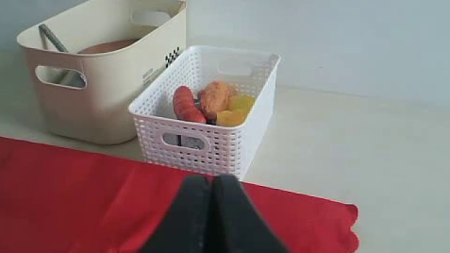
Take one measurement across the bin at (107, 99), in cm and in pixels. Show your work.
Actual size ≈ 23.4 cm
Edges: (36, 95), (186, 44)
Apparent size = √((186 - 36)² + (95 - 44)²) = 158 px
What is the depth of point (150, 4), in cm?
79.3
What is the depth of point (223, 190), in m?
0.105
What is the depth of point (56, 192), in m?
0.552
